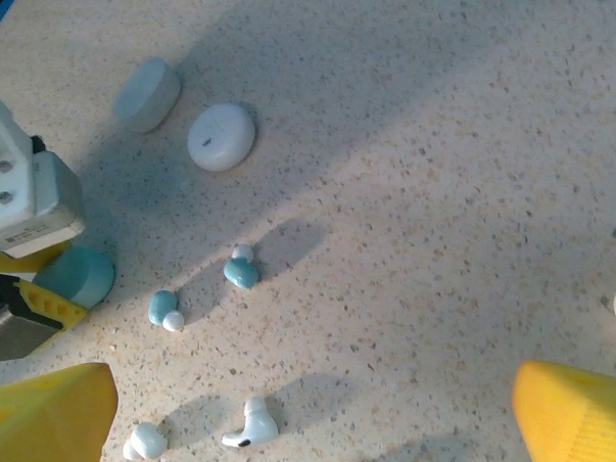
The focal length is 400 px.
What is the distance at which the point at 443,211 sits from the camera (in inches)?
8.16

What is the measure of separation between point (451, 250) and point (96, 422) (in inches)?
6.52

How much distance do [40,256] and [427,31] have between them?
295 millimetres

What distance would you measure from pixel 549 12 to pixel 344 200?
156mm

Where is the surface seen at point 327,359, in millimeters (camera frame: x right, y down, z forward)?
(10, 65, 203)

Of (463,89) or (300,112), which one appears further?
(300,112)

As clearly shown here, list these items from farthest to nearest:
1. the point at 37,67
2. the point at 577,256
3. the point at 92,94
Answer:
the point at 37,67 → the point at 92,94 → the point at 577,256

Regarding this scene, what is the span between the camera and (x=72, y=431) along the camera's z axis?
0.255 feet

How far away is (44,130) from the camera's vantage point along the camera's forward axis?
0.392m

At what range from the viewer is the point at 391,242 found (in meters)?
0.212

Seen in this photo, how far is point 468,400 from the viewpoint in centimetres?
17.3

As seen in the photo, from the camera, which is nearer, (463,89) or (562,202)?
(562,202)

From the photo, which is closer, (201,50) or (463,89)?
(463,89)

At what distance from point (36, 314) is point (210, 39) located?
249 millimetres

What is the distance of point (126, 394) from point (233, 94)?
21.9 centimetres

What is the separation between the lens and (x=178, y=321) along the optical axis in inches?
9.44

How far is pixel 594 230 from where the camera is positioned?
177mm

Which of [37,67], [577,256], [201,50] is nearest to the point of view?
[577,256]

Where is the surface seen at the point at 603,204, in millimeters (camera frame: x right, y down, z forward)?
(134, -12, 180)

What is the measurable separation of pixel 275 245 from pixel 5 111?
14.9 centimetres

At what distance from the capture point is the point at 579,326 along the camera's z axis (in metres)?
0.167

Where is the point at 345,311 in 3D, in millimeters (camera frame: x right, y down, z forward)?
(20, 42, 208)

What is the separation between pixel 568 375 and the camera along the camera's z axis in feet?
0.263
